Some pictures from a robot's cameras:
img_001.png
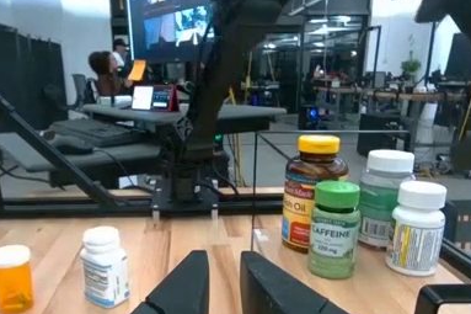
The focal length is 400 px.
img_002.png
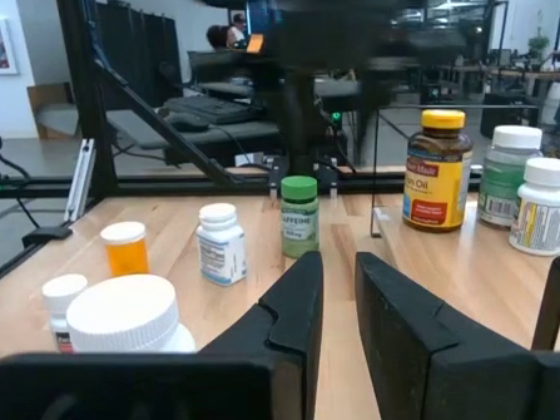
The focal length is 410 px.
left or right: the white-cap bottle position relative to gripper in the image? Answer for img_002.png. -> Left
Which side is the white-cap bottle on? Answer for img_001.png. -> Right
